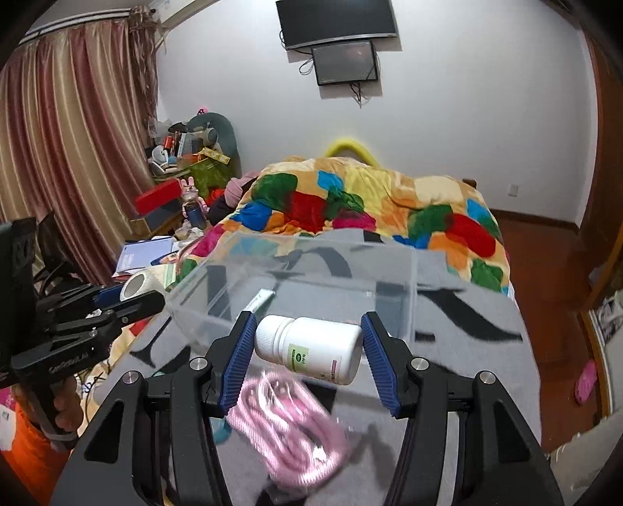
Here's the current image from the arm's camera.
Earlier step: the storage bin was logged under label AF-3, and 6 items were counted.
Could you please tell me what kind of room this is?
A bedroom

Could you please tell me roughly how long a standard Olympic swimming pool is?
50 metres

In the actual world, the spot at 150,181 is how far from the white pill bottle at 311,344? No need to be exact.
7 feet.

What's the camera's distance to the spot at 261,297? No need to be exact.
1 foot.

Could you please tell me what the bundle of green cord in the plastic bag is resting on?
The bundled cord is actually pink, not green, and it is resting on the grey and black bedding.

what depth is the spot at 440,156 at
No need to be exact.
5 feet.

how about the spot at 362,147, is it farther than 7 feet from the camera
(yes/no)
No.

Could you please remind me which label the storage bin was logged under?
AF-3

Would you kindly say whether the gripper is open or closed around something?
Closed on a white bottle

